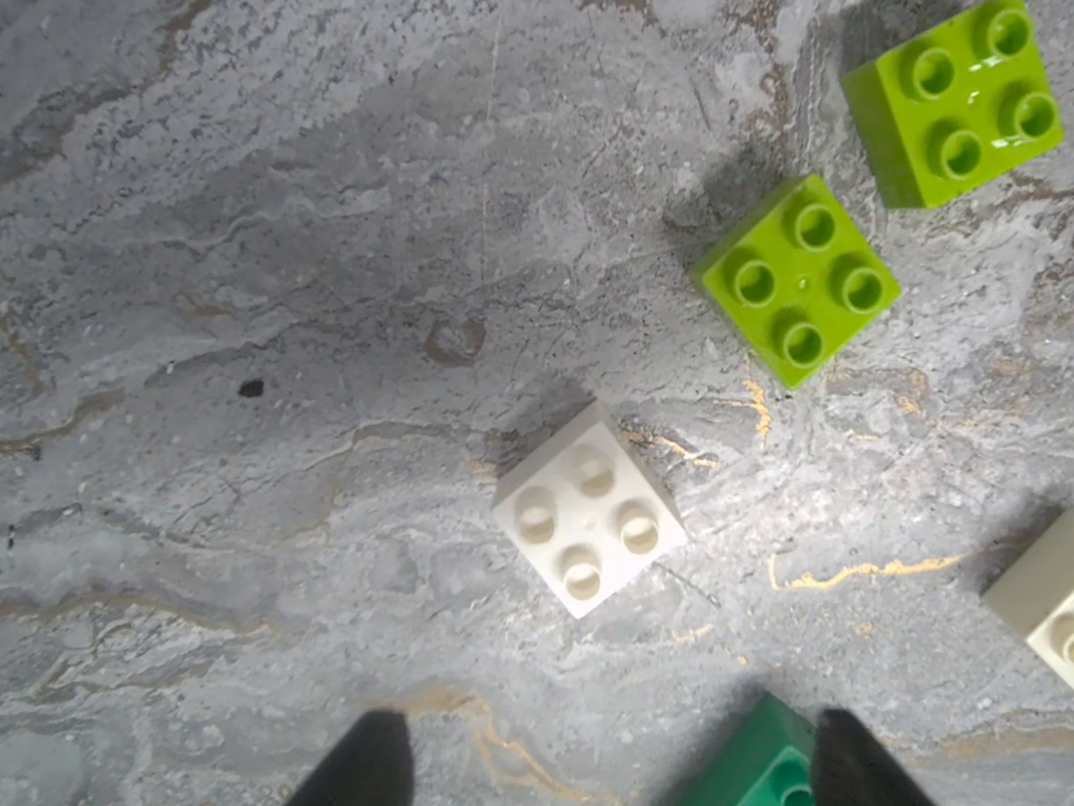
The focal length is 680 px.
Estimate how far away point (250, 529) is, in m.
0.17
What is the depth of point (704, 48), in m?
0.15
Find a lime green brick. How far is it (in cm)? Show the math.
Location: (953, 107)
Edge pixels: (921, 35), (994, 178)
Span in the image = √((994 − 921)² + (178 − 35)²) = 161 px
True span ≈ 3.1 cm
Depth = focal length × true span / span in the image = 680 × 3.1 / 161 = 13.1 cm
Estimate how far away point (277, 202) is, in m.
0.16
